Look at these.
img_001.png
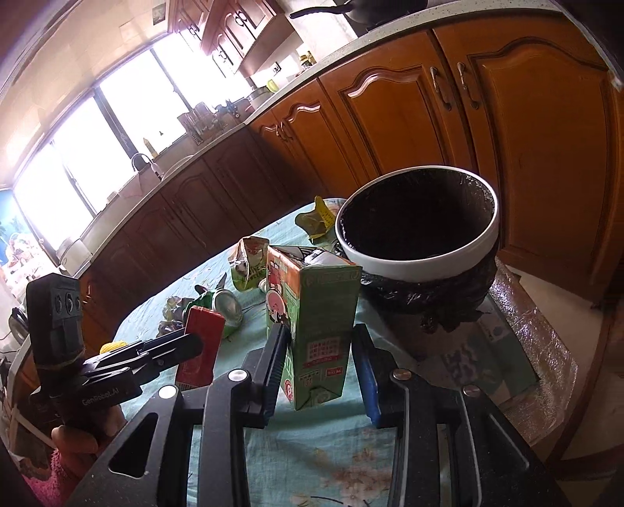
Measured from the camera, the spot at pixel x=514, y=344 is 28 cm away.
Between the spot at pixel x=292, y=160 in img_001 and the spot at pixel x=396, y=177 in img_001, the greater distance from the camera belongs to the spot at pixel x=292, y=160 in img_001.
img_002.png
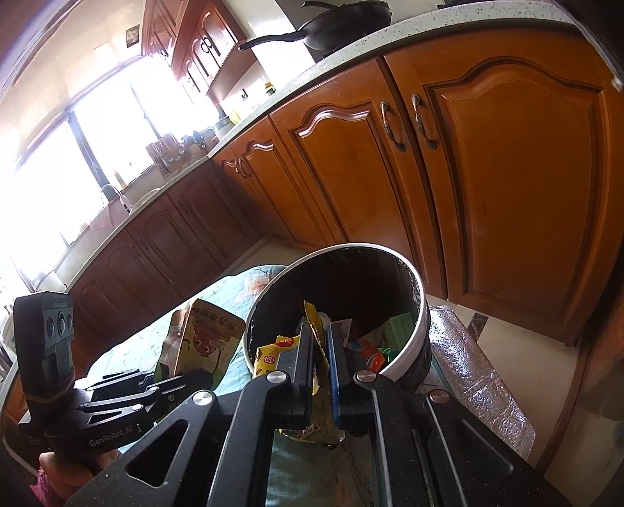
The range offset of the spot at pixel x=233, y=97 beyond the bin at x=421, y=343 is 140 cm.
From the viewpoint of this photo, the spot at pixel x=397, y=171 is 50 cm away.
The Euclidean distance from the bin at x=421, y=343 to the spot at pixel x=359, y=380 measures 14 cm.
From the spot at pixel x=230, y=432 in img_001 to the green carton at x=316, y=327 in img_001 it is 6 cm.
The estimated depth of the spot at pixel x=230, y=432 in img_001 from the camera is 5 cm.
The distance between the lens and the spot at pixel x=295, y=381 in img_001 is 11 cm.
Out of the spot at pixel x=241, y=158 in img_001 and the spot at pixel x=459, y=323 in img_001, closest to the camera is the spot at pixel x=459, y=323 in img_001.
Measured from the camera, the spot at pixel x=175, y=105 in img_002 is 151 cm away.
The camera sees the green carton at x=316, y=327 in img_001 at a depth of 10 cm.
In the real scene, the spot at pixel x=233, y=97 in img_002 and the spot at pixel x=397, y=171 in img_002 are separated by 187 cm, point to point.
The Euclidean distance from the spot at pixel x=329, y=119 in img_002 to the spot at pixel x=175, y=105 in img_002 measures 197 cm.
